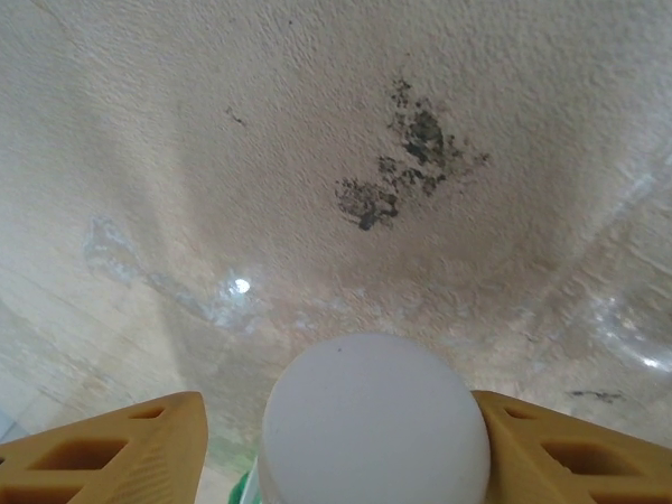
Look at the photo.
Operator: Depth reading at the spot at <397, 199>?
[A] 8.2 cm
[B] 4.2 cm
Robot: A
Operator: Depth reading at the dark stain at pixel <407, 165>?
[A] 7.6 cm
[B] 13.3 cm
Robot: A
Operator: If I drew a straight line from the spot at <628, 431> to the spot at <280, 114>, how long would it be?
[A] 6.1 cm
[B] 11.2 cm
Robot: B
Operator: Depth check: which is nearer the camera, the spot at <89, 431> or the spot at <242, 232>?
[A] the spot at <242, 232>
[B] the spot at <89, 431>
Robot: B
